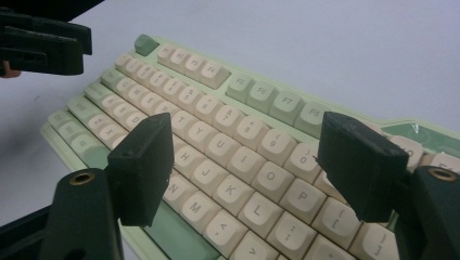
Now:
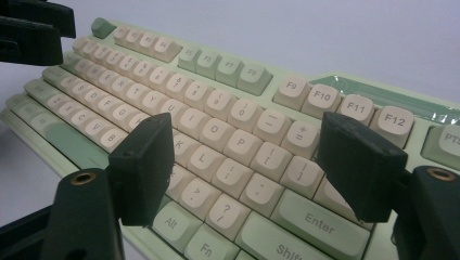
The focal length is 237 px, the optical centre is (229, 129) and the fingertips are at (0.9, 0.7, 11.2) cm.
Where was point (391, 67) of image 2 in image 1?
out of view
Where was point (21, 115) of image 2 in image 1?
[62, 133]
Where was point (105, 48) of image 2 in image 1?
[149, 67]
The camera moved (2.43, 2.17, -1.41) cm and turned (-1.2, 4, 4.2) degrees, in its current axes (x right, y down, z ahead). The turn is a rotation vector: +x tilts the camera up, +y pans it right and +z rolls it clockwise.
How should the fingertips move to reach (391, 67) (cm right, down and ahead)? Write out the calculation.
Match in image 1: out of view, so can't triangulate
Depth ≈ 18.7 cm
Right of the camera ≈ 12.9 cm
Down from the camera ≈ -5.0 cm
From the fingertips = (right, down, depth) − fingertips = (12.9, -5.0, 18.7) − (0.9, 0.7, 11.2) = (12.0, -5.7, 7.5) cm
Between the fingers? no
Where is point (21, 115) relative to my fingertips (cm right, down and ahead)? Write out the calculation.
Match in image 1: (62, 133)
Lens distortion: small
Corrected for the turn = (62, 133) rotated by (1.2, -4, -4.2) degrees = (37, 142)
Parallax in y = 142 − 115 = 27 px
Pixels from centre = 142 − 129 = 13 px
Depth = (focal length × move down − pixels from centre × move ahead) / parallax = (237 × 2.17 − 13 × (-1.41)) / 27 = (514.29 − (-18.33)) / 27 = 532.62 / 27 = 19.7 cm
Right of the camera ≈ -17.5 cm
Down from the camera ≈ -1.2 cm
From the fingertips = (right, down, depth) − fingertips = (-17.5, -1.2, 19.7) − (0.9, 0.7, 11.2) = (-18.4, -1.9, 8.5) cm
Between the fingers? no
